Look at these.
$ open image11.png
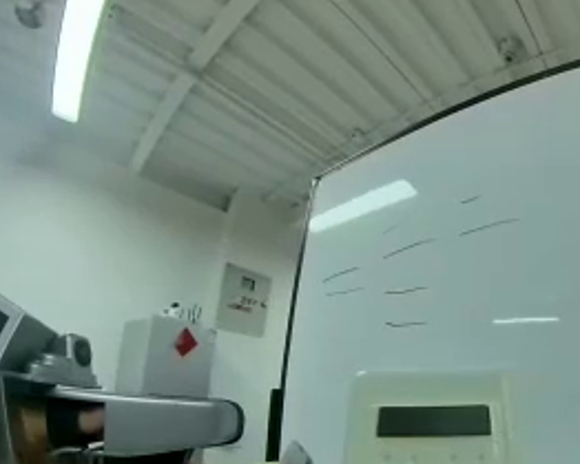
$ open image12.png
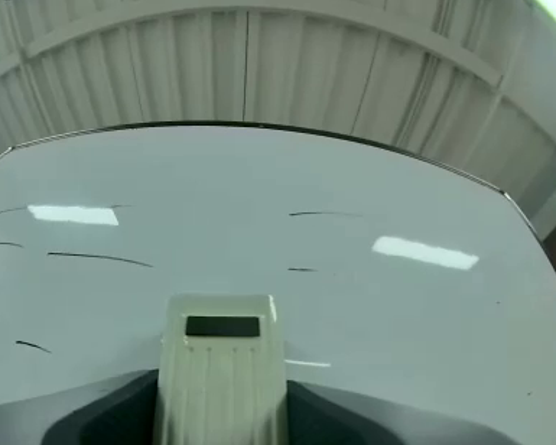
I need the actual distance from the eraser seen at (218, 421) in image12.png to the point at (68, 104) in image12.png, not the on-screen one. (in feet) My estimate is 7.0 feet.
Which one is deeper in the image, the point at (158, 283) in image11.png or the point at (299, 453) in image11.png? The more distant is the point at (158, 283) in image11.png.
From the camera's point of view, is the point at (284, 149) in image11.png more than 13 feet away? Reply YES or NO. NO
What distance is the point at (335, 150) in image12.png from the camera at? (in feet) Estimated at 1.1 feet.
